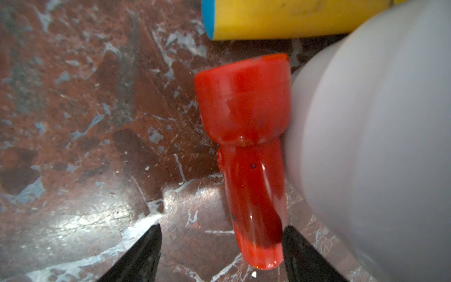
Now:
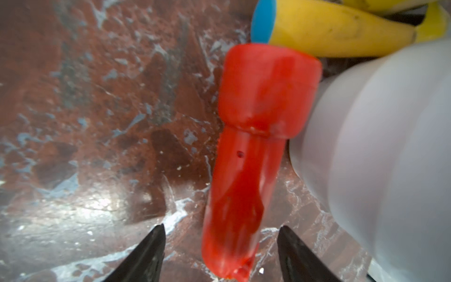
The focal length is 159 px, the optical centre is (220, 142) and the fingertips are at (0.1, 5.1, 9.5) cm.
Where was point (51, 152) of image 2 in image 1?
[12, 158]
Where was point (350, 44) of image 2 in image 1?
[313, 18]
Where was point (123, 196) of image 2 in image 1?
[91, 199]
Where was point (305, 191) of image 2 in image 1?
[294, 187]
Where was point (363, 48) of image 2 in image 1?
[331, 23]
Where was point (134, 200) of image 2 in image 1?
[103, 203]
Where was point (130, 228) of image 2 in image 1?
[102, 232]
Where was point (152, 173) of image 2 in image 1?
[118, 174]
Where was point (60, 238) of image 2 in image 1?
[32, 243]
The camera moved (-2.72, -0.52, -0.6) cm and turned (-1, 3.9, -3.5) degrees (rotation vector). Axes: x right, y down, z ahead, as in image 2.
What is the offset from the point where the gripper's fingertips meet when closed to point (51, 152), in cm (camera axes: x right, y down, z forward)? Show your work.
Same point in image 1: (12, 158)
Lens distortion: small
Corrected for the turn = (12, 158) rotated by (1, -3.9, 3.5) degrees = (-21, 142)
Parallax in x = -21 - 51 = -72 px
Pixels from centre = -21 - 220 = -241 px
Depth = (focal length * move right - pixels from centre * move ahead) / parallax = (159 * (-2.72) - (-241) * (-0.6)) / (-72) = (-432.48 - 144.6) / (-72) = -577.08 / (-72) = 8.0 cm
Right of the camera = (x - centre x) * depth / focal length = (51 - 220) * 8.0 / 159 = -8.5 cm
Down from the camera = (y - centre y) * depth / focal length = (152 - 142) * 8.0 / 159 = 0.5 cm
From the fingertips = (right, down, depth) - fingertips = (-8.5, 0.5, 8.0) - (0.1, 5.1, 9.5) = (-8.6, -4.6, -1.5) cm
Between the fingers? no
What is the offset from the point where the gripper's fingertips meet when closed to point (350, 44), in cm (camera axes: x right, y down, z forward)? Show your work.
Same point in image 1: (313, 18)
Lens distortion: small
Corrected for the turn = (313, 18) rotated by (1, -3.9, 3.5) degrees = (307, 24)
Parallax in x = 307 - 350 = -43 px
Pixels from centre = 307 - 220 = 87 px
Depth = (focal length * move right - pixels from centre * move ahead) / parallax = (159 * (-2.72) - 87 * (-0.6)) / (-43) = (-432.48 - (-52.2)) / (-43) = -380.28 / (-43) = 8.8 cm
Right of the camera ≈ 7.3 cm
Down from the camera ≈ -5.1 cm
From the fingertips = (right, down, depth) - fingertips = (7.3, -5.1, 8.8) - (0.1, 5.1, 9.5) = (7.2, -10.2, -0.7) cm
Between the fingers? no
